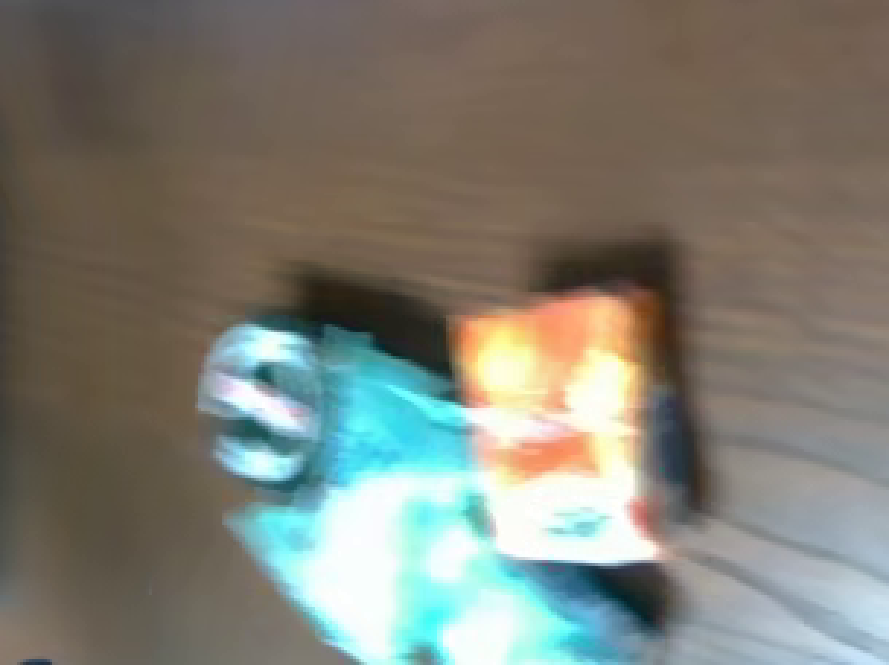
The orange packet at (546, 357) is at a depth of 0.26 m.
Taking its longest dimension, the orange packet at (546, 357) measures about 0.07 m.
